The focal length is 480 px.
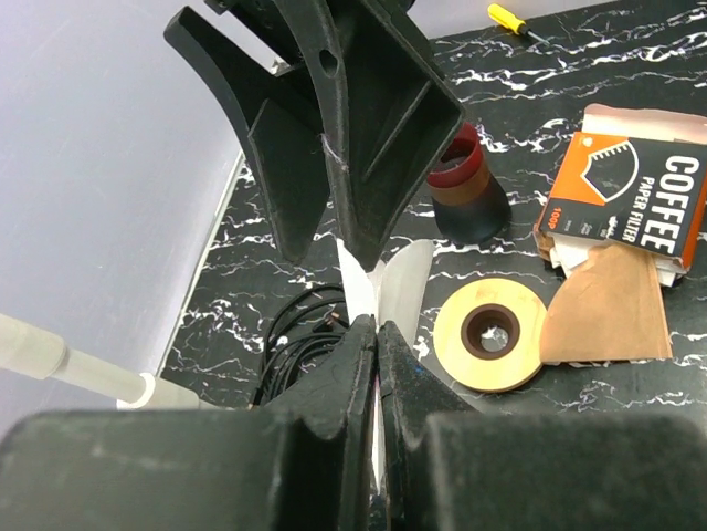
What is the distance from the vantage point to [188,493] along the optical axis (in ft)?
0.101

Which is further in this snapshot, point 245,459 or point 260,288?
point 260,288

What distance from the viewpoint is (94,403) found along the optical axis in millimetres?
650

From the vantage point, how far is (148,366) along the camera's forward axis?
2.319 ft

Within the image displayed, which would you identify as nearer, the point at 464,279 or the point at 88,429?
the point at 88,429

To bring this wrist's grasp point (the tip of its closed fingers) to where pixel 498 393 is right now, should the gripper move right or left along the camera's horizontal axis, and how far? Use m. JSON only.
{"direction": "right", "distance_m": 0.139}

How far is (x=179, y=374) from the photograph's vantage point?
677 mm

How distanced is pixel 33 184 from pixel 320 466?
67.5cm

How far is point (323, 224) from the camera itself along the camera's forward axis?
691 millimetres

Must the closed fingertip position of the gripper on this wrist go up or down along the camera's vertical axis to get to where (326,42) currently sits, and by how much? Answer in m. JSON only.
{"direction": "up", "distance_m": 0.095}

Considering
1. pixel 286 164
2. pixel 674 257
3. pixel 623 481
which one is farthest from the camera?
pixel 674 257

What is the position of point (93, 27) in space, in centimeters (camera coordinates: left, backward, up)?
(34.4, -65.3, 31.6)

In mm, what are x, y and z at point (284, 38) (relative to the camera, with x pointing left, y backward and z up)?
(30, -209, 98)

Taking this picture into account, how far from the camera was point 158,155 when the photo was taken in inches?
28.94

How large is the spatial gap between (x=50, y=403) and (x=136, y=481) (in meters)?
0.696

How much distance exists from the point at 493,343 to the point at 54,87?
0.610m

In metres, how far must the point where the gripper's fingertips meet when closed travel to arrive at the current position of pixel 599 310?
0.357

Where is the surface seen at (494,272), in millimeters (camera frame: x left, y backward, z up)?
(-161, -537, -8)

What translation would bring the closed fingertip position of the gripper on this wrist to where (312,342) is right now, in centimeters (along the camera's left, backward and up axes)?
(5.7, -44.1, -7.5)

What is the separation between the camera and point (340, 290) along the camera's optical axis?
2.031ft

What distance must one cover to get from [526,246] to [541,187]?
8.2 centimetres

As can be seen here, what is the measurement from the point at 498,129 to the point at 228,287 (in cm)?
44.4

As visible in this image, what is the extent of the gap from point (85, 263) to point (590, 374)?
618mm

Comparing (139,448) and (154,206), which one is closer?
(139,448)

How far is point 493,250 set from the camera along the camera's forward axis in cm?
55.1

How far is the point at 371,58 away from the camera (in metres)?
0.184

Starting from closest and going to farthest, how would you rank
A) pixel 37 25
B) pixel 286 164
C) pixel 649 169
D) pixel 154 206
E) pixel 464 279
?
1. pixel 286 164
2. pixel 649 169
3. pixel 464 279
4. pixel 37 25
5. pixel 154 206
